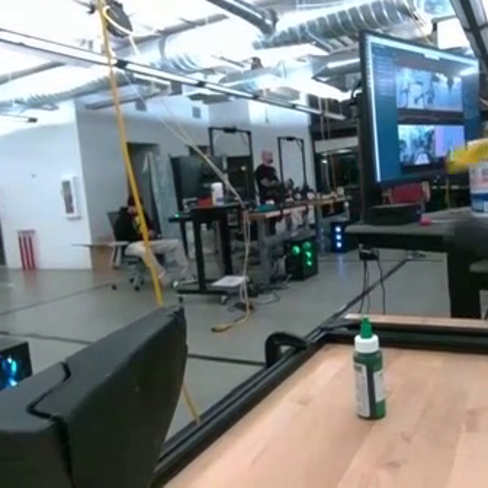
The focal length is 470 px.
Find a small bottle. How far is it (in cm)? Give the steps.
Position in the image: (368, 356)
Endpoints: (365, 317), (371, 418)
Size in the image = sqrt((371 - 365)^2 + (418 - 317)^2) = 101 px
True size ≈ 11.9 cm
Depth = focal length * true size / size in the image = 470 * 11.9 / 101 = 55.4 cm
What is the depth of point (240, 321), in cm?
375.7
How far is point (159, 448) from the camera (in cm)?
8.9
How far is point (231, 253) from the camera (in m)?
4.802
